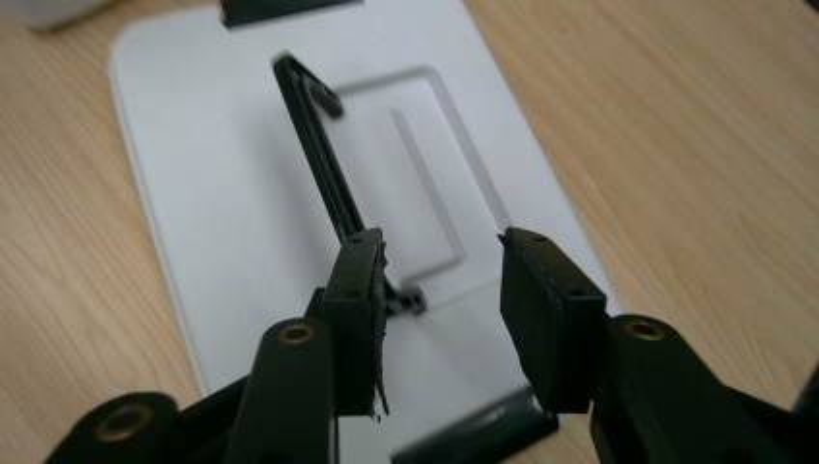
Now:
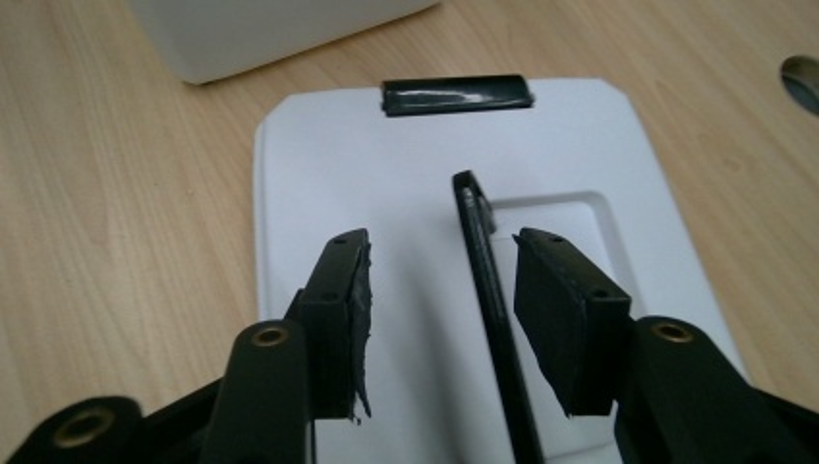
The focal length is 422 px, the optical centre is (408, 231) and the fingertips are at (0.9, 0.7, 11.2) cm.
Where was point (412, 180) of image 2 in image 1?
[257, 84]
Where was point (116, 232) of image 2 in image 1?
[4, 181]
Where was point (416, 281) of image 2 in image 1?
[285, 166]
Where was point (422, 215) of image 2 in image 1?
[271, 113]
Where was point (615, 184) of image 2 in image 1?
[443, 55]
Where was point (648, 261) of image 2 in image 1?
[481, 118]
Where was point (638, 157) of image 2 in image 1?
[463, 30]
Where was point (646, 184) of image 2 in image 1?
[472, 53]
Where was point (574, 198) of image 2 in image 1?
[411, 75]
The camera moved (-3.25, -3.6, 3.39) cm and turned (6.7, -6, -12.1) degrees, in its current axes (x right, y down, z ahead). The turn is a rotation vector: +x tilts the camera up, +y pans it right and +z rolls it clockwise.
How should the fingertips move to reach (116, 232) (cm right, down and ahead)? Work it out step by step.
In image 1: (4, 181)
Lens distortion: small
With the camera's turn undone = (4, 181) rotated by (-6.7, 6, 12.1) degrees = (99, 162)
Parallax in y = 162 - 232 = -70 px
Pixels from centre = 162 - 231 = -69 px
Depth = (focal length * move down - pixels from centre * move ahead) / parallax = (422 * (-3.6) - (-69) * 3.39) / (-70) = (-1519.2 - (-233.91)) / (-70) = -1285.29 / (-70) = 18.4 cm
Right of the camera ≈ -12.9 cm
Down from the camera ≈ 0.1 cm
From the fingertips = (right, down, depth) - fingertips = (-12.9, 0.1, 18.4) - (0.9, 0.7, 11.2) = (-13.8, -0.6, 7.2) cm
Would the fingertips close on that exact spot? no
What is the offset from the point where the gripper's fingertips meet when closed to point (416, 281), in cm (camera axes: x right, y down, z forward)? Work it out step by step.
In image 1: (285, 166)
Lens distortion: small
With the camera's turn undone = (285, 166) rotated by (-6.7, 6, 12.1) degrees = (343, 198)
Parallax in y = 198 - 281 = -83 px
Pixels from centre = 198 - 231 = -33 px
Depth = (focal length * move down - pixels from centre * move ahead) / parallax = (422 * (-3.6) - (-33) * 3.39) / (-83) = (-1519.2 - (-111.87)) / (-83) = -1407.33 / (-83) = 17.0 cm
Right of the camera = (x - centre x) * depth / focal length = (416 - 408) * 17.0 / 422 = 0.3 cm
Down from the camera = (y - centre y) * depth / focal length = (281 - 231) * 17.0 / 422 = 2.0 cm
From the fingertips = (right, down, depth) - fingertips = (0.3, 2.0, 17.0) - (0.9, 0.7, 11.2) = (-0.6, 1.3, 5.8) cm
Would the fingertips close on that exact spot? no
